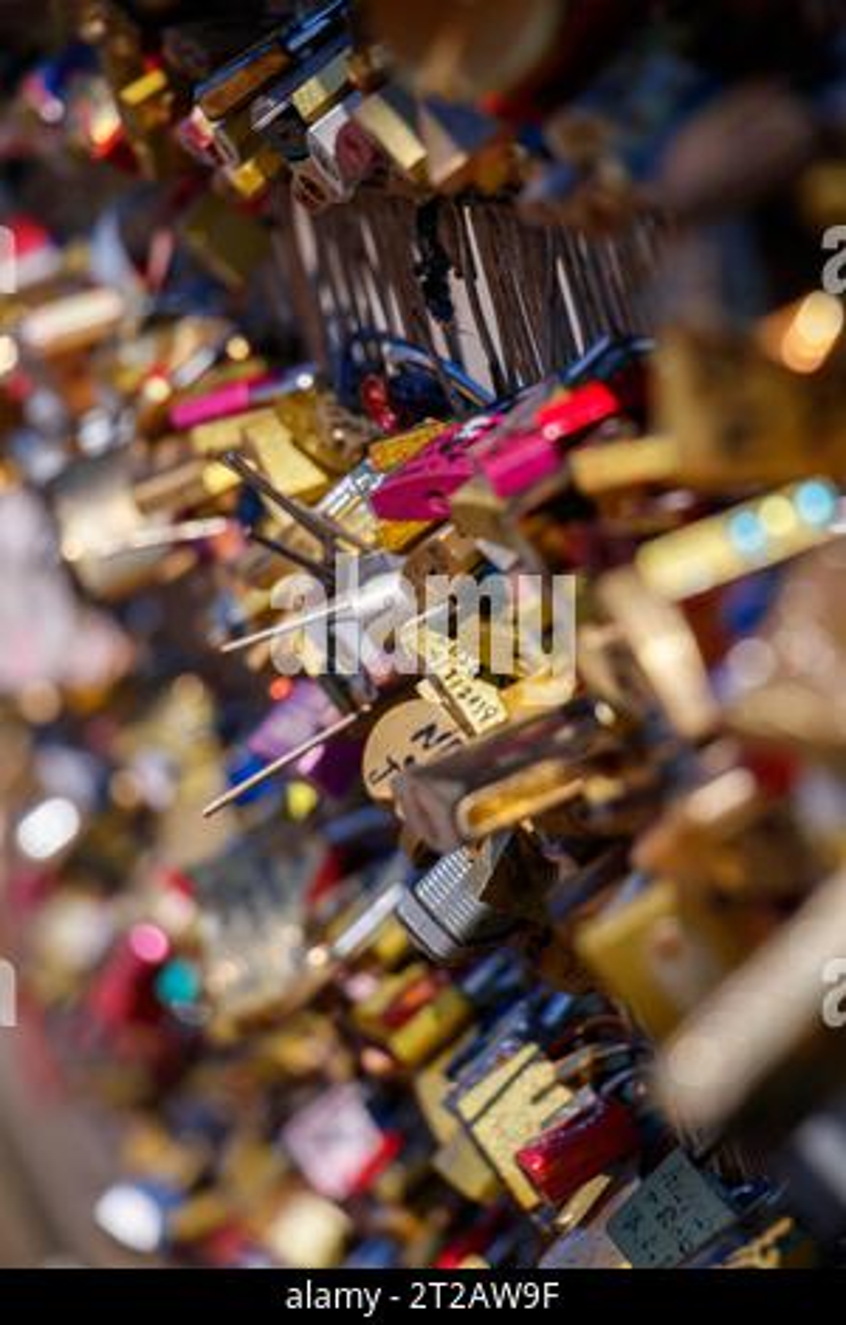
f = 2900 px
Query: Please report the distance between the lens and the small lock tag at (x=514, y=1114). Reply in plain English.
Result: The small lock tag at (x=514, y=1114) sits about 80.7 cm away.
